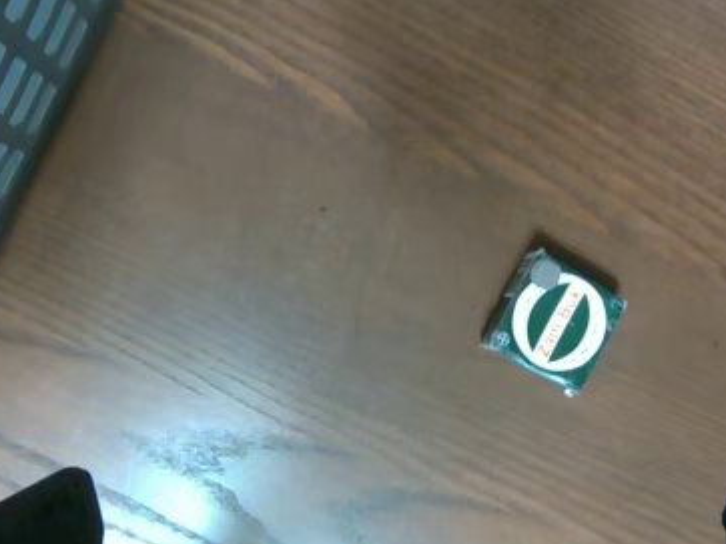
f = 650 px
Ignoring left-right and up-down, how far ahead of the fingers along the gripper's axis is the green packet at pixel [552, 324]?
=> 0.256 metres
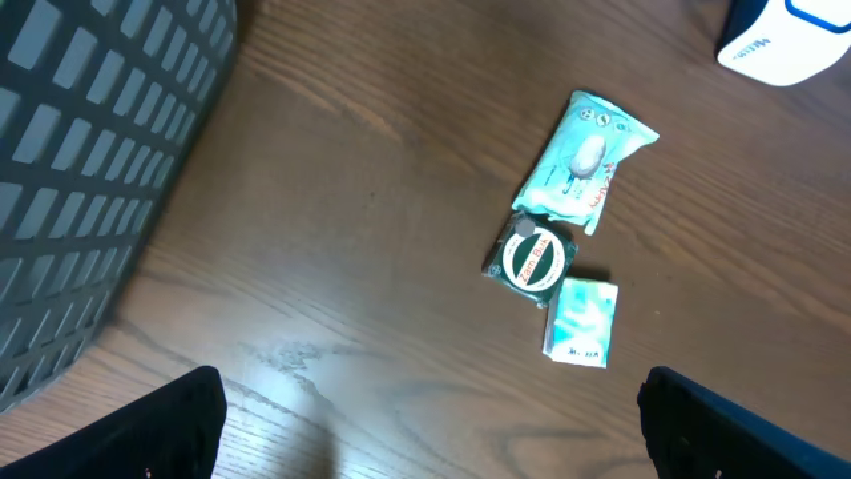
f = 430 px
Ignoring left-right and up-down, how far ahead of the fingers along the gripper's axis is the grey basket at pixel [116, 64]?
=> 0.158 metres
